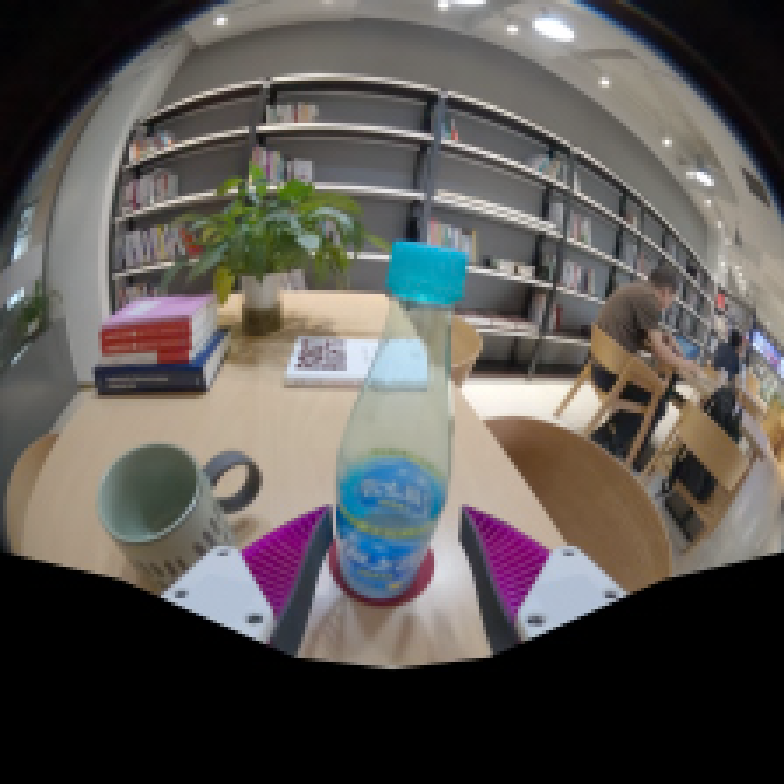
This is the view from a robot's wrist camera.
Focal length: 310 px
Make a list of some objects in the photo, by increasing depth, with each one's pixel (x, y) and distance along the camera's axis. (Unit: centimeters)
1. plastic bottle: [393, 463]; 12.9 cm
2. red coaster: [425, 572]; 21.9 cm
3. blue book: [197, 376]; 38.1 cm
4. wooden chair: [593, 502]; 39.1 cm
5. green potted plant: [264, 232]; 43.2 cm
6. white book: [313, 358]; 49.8 cm
7. wooden chair: [467, 344]; 83.2 cm
8. wooden chair: [628, 369]; 113.0 cm
9. white book: [302, 169]; 142.9 cm

